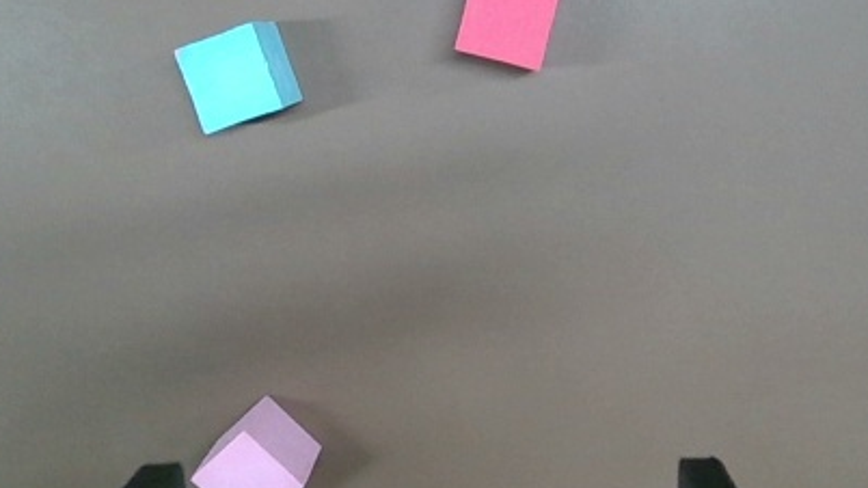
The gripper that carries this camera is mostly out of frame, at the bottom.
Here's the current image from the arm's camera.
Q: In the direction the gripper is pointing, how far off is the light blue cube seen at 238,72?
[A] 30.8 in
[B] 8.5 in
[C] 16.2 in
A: [C] 16.2 in
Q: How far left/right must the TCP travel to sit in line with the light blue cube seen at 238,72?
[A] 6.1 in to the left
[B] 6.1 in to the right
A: [A] 6.1 in to the left
